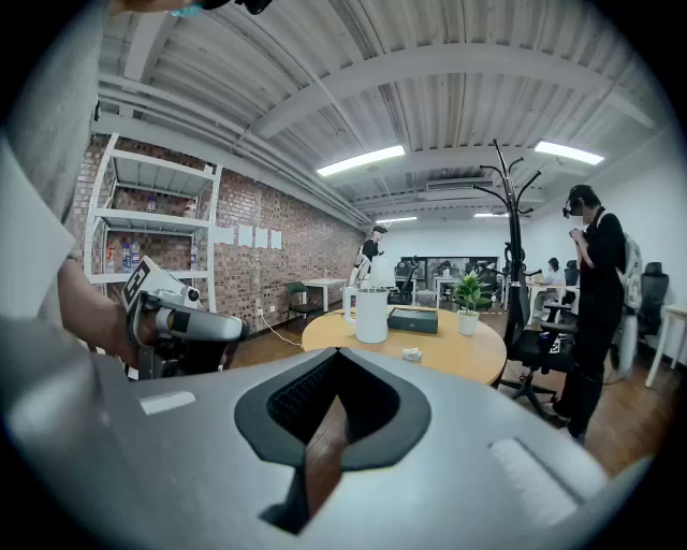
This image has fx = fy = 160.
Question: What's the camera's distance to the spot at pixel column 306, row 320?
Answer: 2.8 m

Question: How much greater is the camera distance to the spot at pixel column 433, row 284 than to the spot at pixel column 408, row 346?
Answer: 4.5 m

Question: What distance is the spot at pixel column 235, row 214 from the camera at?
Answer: 1.9 m

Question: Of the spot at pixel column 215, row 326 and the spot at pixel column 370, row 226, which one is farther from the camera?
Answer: the spot at pixel column 370, row 226

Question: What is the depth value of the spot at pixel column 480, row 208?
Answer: 3.9 m

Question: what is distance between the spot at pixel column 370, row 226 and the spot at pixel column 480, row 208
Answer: 3.6 m

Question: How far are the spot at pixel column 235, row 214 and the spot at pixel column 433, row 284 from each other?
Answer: 5.7 m

